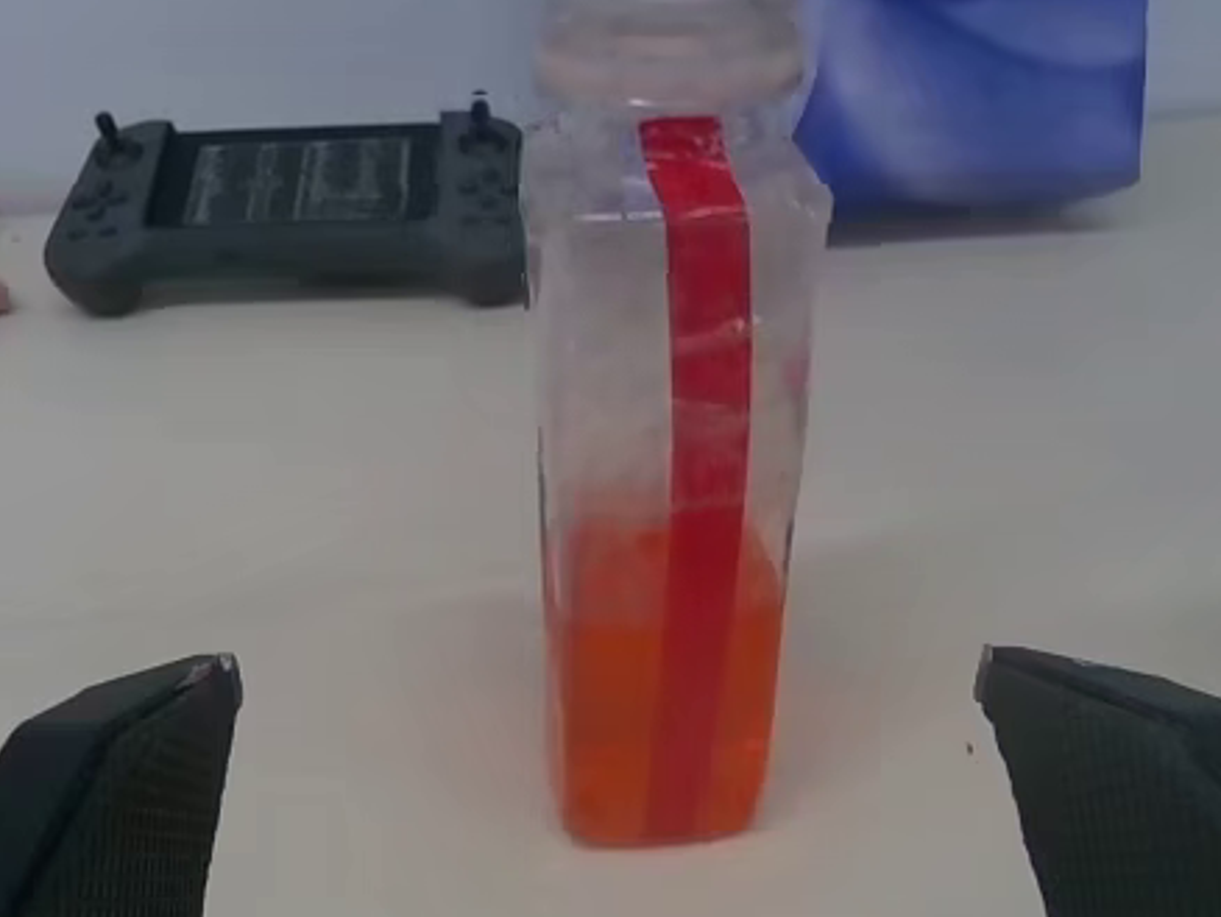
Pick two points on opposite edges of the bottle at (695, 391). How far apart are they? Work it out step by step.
Real size ≈ 4.0 cm
Opposite edges: (542, 398), (807, 386)
Size in pixels = √((807 − 542)² + (398 − 386)²) = 265 px
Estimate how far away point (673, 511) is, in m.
0.177
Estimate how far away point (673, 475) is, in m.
0.174
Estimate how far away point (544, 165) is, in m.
0.161
